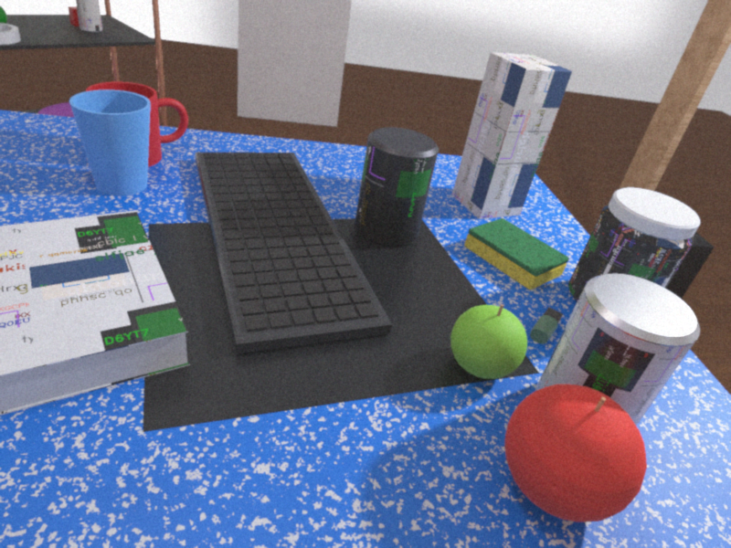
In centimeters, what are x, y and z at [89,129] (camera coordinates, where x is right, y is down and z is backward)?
(-27.7, -14.5, -51.7)

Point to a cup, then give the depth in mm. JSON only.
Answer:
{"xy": [114, 138], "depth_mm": 524}

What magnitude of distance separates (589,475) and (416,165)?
12.68 inches

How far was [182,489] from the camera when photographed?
1.006 feet

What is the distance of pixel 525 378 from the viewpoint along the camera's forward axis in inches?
16.86

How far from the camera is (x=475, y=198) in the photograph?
0.65 m

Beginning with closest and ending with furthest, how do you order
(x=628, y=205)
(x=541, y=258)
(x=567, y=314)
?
(x=628, y=205)
(x=567, y=314)
(x=541, y=258)

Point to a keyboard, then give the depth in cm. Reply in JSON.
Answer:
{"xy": [281, 256], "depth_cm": 49.0}

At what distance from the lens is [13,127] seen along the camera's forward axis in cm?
66.9

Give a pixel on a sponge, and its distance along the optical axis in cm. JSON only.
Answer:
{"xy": [516, 253], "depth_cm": 54.8}

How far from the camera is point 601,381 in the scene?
0.34 m

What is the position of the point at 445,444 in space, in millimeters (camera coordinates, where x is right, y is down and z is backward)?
(56, 119, -362)

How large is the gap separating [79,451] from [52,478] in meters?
0.02

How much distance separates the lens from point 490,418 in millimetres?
387

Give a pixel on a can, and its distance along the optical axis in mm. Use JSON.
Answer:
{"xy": [623, 342], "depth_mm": 325}

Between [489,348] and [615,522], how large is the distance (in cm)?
13.6

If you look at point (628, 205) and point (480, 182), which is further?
point (480, 182)

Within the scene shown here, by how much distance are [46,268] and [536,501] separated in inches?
15.22

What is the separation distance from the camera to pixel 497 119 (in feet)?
1.96

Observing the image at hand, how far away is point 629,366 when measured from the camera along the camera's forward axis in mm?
330

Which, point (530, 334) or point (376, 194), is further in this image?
point (376, 194)
